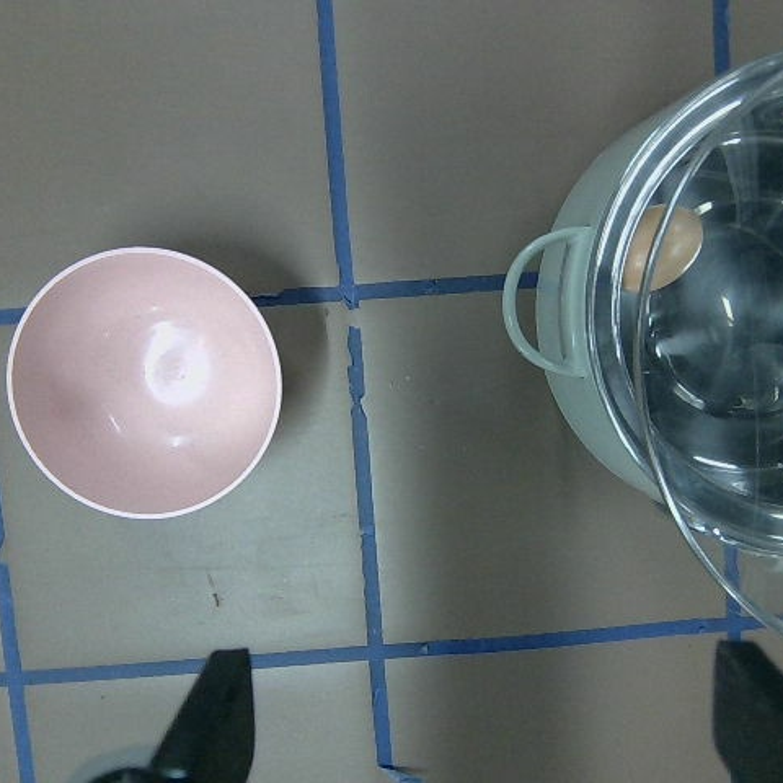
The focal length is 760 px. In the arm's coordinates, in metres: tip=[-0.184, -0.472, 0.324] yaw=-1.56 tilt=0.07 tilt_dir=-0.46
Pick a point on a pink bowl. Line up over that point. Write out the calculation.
Pink bowl: at (144, 362)
Spot straight below the gripper: (427, 455)
Gap right in the picture ~ -0.175 m
Gap up in the picture ~ 0.064 m
Picture right, in the arm's axes = (cos(yaw), sin(yaw)) = (cos(-1.56), sin(-1.56)) = (0.011, -1.000)
Picture up, in the arm's axes = (-sin(yaw), cos(yaw)) = (1.000, 0.011)
Move = gap right * picture right + gap up * picture up = -0.175 * (0.011, -1.000) + 0.064 * (1.000, 0.011) = (0.062, 0.176) m
New position = tip + move = (-0.184, -0.472) + (0.062, 0.176) = (-0.122, -0.296) m
Length of the move = sqrt(0.062**2 + 0.176**2) = 0.187 m
Lined up already (within 0.02 m)? 0.187 >= 0.02, so no
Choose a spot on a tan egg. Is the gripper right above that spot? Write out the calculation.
Tan egg: at (684, 237)
Spot straight below the gripper: (427, 455)
Gap right in the picture ~ 0.138 m
Gap up in the picture ~ 0.126 m
Picture right, in the arm's axes = (cos(yaw), sin(yaw)) = (cos(-1.56), sin(-1.56)) = (0.011, -1.000)
Picture up, in the arm's axes = (-sin(yaw), cos(yaw)) = (1.000, 0.011)
Move = gap right * picture right + gap up * picture up = 0.138 * (0.011, -1.000) + 0.126 * (1.000, 0.011) = (0.128, -0.137) m
New position = tip + move = (-0.184, -0.472) + (0.128, -0.137) = (-0.056, -0.609) m
Length of the move = sqrt(0.128**2 + (-0.137)**2) = 0.187 m
Lined up (within 0.02 m)? 0.187 >= 0.02, so no
